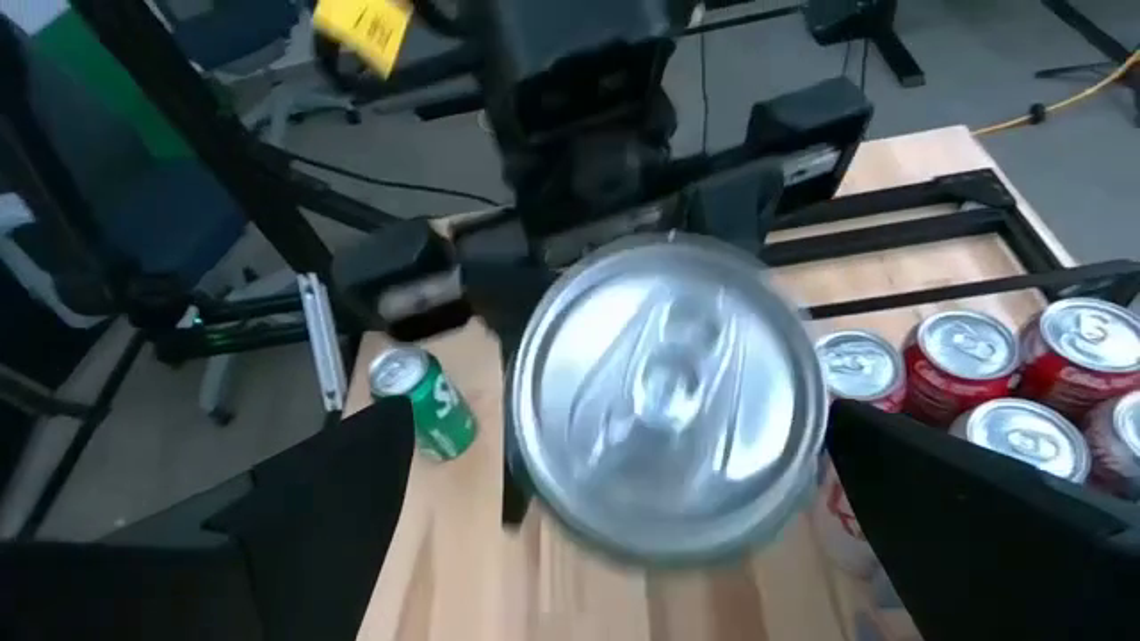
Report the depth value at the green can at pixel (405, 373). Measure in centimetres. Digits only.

49.2

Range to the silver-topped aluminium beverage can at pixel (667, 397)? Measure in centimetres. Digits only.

9.8

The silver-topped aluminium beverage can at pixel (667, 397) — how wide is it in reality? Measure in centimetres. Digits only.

5.3

